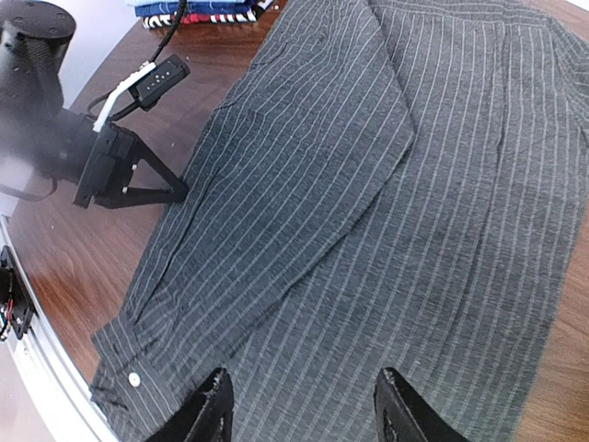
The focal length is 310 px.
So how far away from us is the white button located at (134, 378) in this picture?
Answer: 9.4 inches
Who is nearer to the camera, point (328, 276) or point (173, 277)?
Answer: point (328, 276)
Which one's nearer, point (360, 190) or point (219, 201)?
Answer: point (360, 190)
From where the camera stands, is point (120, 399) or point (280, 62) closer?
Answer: point (120, 399)
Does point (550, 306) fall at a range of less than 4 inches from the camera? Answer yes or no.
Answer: no
